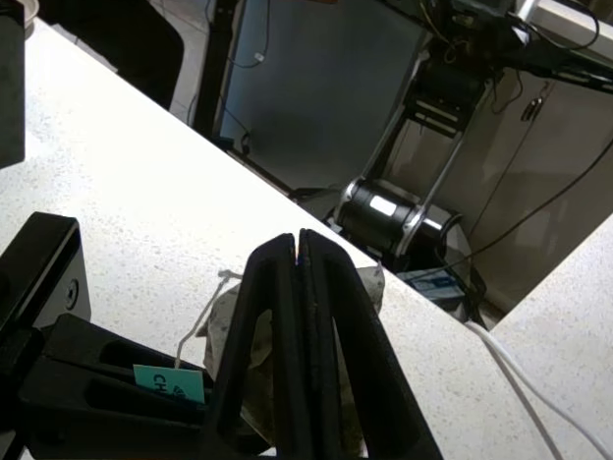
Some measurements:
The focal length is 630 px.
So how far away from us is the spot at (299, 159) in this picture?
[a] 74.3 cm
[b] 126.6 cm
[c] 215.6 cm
c
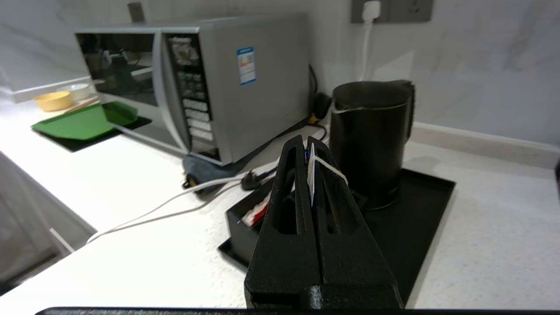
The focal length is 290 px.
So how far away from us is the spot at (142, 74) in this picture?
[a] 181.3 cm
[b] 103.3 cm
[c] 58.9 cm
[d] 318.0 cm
c
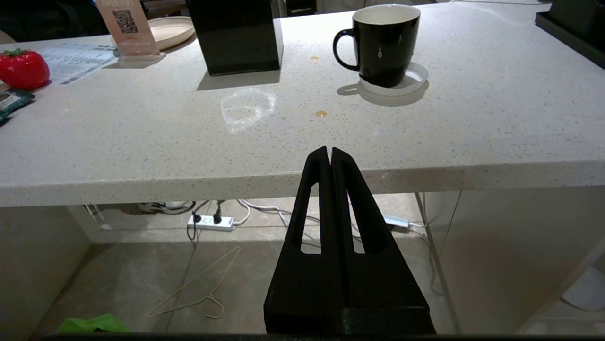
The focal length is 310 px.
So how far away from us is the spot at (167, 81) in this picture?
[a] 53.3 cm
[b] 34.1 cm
a
